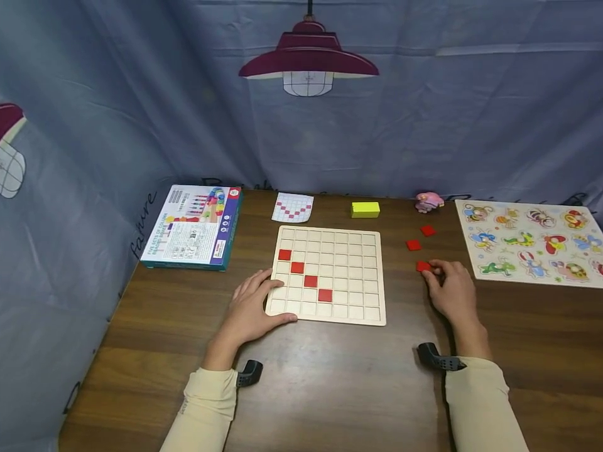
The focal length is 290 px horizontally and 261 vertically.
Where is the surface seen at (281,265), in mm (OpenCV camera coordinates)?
(-42, 92, 614)

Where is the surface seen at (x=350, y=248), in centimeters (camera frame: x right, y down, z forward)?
(10.5, 5.4, 63.9)

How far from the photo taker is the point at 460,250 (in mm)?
638

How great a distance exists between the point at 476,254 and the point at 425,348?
265 millimetres

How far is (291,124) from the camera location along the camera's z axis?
53.3 cm

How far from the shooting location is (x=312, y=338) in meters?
0.53

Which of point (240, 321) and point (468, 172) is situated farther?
point (468, 172)

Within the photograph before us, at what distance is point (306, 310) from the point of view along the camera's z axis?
0.56 m

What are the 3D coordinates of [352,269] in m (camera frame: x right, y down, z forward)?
(0.104, 0.099, 0.609)

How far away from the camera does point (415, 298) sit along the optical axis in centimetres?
57.5

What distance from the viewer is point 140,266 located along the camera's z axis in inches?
24.27

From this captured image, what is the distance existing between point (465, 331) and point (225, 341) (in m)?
0.40

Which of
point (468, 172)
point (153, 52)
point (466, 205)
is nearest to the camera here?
point (153, 52)

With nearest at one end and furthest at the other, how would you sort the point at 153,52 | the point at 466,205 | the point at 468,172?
1. the point at 153,52
2. the point at 468,172
3. the point at 466,205

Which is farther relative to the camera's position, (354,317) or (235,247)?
(235,247)

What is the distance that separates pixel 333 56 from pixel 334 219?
1.202 feet

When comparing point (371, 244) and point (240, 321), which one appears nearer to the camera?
point (240, 321)

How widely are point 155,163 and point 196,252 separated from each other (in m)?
0.25

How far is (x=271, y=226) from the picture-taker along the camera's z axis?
2.222ft

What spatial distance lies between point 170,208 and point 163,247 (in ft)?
0.37

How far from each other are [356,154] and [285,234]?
24.1cm

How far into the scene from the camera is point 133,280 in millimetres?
596

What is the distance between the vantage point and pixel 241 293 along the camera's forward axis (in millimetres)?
549
